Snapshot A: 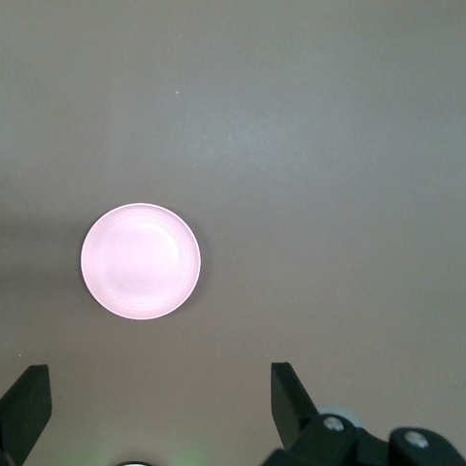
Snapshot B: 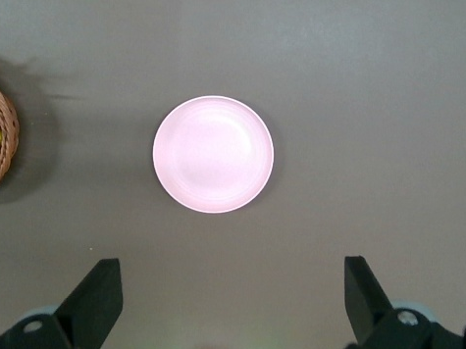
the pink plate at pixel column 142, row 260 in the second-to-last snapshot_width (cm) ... 19.8
